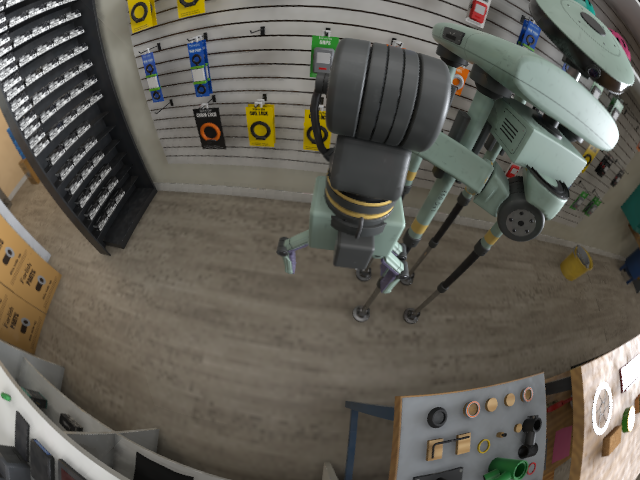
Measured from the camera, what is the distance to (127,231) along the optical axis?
4.687 ft

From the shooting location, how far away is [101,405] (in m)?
0.780

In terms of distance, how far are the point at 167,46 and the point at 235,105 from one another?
550 mm

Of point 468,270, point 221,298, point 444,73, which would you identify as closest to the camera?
point 444,73

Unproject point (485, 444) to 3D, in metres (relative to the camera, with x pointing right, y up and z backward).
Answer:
(0.378, -0.468, -0.326)

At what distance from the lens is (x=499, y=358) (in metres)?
1.146

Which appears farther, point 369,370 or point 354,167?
point 369,370

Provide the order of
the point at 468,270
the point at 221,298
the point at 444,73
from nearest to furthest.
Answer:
the point at 444,73 < the point at 221,298 < the point at 468,270

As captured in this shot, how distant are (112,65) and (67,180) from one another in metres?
0.783

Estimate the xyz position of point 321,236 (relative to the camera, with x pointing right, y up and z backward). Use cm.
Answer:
(0.1, 0.3, -22.5)

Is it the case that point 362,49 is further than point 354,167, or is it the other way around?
point 354,167

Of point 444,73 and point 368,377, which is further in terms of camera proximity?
point 368,377

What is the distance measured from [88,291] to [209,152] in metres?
1.356

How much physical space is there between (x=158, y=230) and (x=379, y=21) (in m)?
1.866

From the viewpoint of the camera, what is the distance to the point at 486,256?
1.608 meters

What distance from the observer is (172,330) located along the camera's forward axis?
3.760ft

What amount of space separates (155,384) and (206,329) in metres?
0.458

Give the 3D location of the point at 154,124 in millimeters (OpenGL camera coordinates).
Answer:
(-1090, 761, -1231)

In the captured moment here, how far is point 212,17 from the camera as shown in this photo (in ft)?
2.411

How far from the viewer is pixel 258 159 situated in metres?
1.465

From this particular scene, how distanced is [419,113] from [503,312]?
1836 millimetres

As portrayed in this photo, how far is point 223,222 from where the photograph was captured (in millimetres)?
1610

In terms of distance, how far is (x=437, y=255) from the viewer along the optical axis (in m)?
1.580
